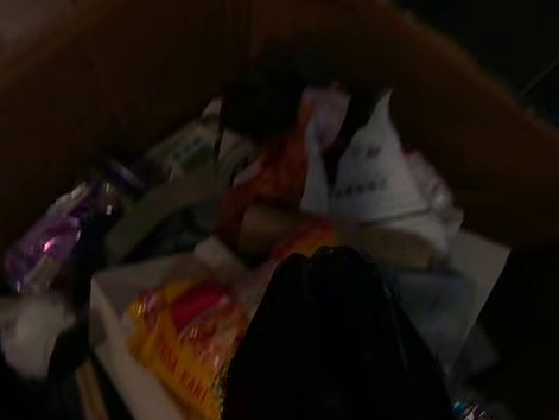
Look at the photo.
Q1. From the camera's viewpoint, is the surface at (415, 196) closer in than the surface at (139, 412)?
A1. No

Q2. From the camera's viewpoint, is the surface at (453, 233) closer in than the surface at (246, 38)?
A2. Yes

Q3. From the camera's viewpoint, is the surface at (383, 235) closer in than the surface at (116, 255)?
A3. Yes

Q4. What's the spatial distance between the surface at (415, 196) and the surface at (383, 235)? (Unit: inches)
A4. 1.8

